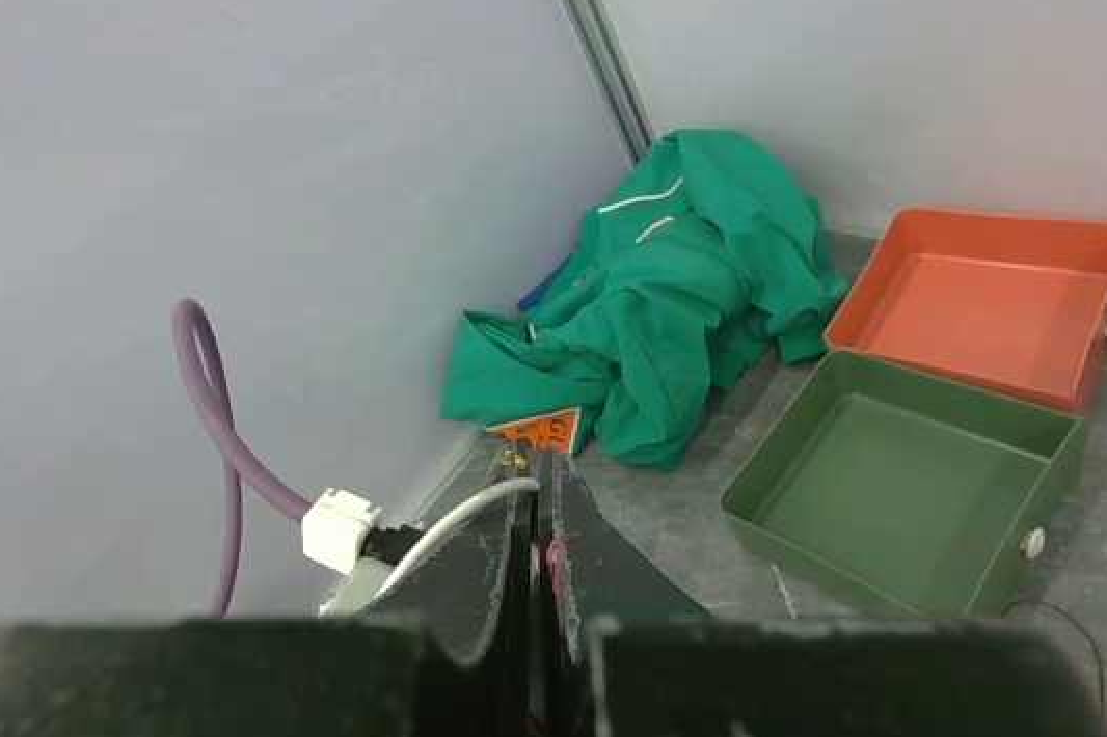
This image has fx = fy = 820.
Operator: The gripper's maximum opening is 500 mm. Is the green tray seen at (900,488) too wide to go between the fingers? Answer yes or no.
Robot: no
Operator: With the green cloth seen at (703,260) as reference, answer right or left: where is the orange tray seen at (1002,302) in the image?
Robot: right
Operator: Which way in the image, up or down, should the robot move the green cloth seen at (703,260) to put it at the green tray seen at (900,488)?
Robot: down
Operator: Which way, left or right, should the green tray seen at (900,488) be dragged across the image to reach the green cloth seen at (703,260)?
Robot: left
Operator: Down or up in the picture: which way must the orange tray seen at (1002,302) go to end up at the green tray seen at (900,488)?
Robot: down
